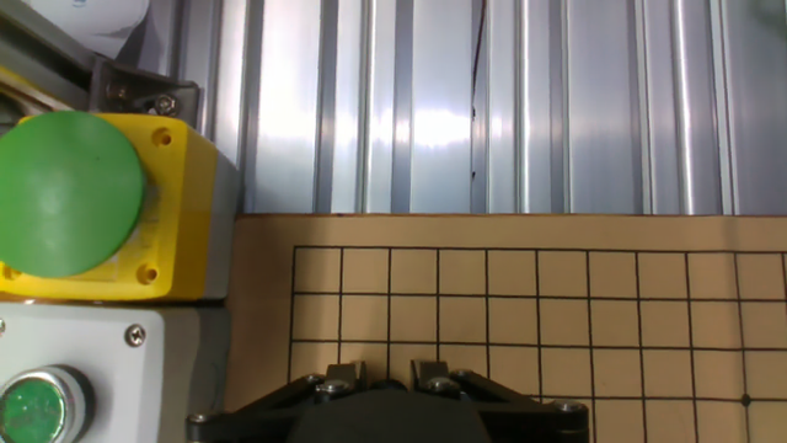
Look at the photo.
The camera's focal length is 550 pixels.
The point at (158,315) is 7.0 cm above the table.
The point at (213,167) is 3.8 cm above the table.
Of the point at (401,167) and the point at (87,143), the point at (401,167) is lower.
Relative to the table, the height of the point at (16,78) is 8.0 cm.
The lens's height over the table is 27.3 cm.
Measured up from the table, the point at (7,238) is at 8.8 cm.
